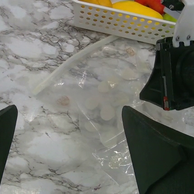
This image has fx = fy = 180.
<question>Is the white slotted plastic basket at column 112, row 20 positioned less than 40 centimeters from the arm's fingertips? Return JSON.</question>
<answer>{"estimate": true}</answer>
